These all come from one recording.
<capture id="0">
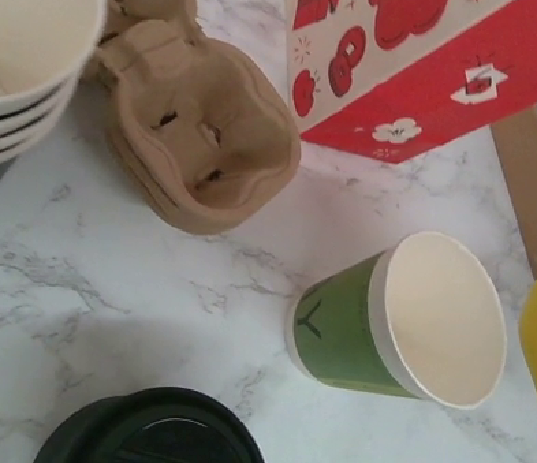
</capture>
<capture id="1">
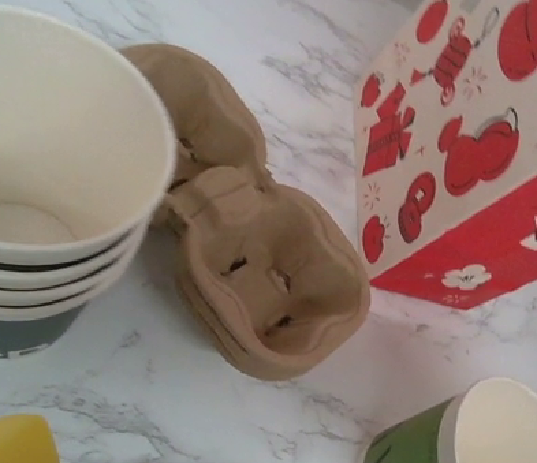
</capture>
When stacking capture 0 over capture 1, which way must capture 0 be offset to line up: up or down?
down
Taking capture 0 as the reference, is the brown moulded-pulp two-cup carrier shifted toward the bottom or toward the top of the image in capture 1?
toward the bottom
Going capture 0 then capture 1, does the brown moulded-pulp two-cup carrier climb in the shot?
no
